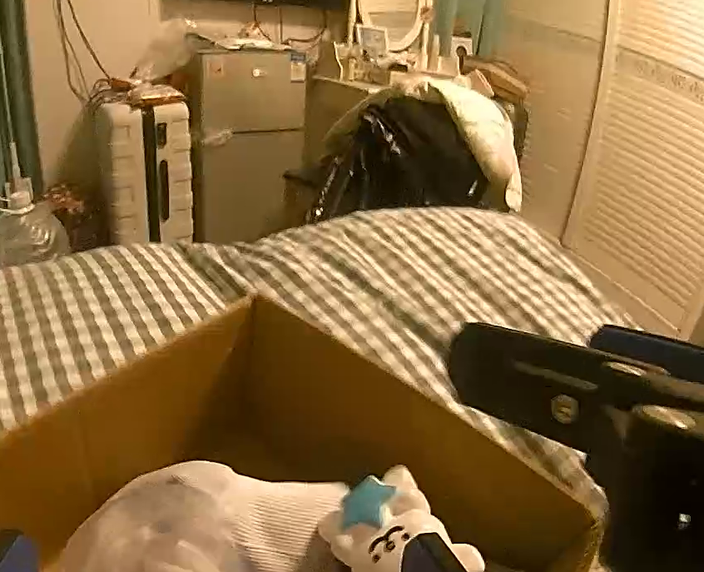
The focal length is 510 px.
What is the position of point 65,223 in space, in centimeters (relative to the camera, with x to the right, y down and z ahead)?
(-92.8, -24.6, 151.6)

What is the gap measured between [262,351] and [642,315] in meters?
2.314

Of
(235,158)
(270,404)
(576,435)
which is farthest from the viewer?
(235,158)

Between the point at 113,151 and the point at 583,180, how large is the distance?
2.015m

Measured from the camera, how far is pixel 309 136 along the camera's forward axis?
6.353 ft

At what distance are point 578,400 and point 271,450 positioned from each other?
25.4 cm

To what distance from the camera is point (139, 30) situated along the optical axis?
1.665 meters

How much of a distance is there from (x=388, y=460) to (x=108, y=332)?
0.794ft

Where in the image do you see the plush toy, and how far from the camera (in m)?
[384,537], 0.198 m

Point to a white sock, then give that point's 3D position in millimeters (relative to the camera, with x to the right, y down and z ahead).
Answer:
(280, 520), at (-30, 108, 219)

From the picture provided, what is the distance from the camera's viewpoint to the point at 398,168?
3.992ft

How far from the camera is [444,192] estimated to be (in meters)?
1.219

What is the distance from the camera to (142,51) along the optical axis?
1.705 meters

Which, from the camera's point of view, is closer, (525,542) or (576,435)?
(576,435)

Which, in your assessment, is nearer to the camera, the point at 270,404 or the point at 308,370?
the point at 308,370

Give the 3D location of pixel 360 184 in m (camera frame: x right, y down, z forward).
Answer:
(0.029, -0.250, 1.256)

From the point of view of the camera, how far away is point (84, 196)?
64.17 inches

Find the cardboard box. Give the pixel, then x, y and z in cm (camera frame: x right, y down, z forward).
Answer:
(106, 412), at (-11.0, 5.5, 20.7)

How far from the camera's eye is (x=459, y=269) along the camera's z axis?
21.60 inches

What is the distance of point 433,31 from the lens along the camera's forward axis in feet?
7.445
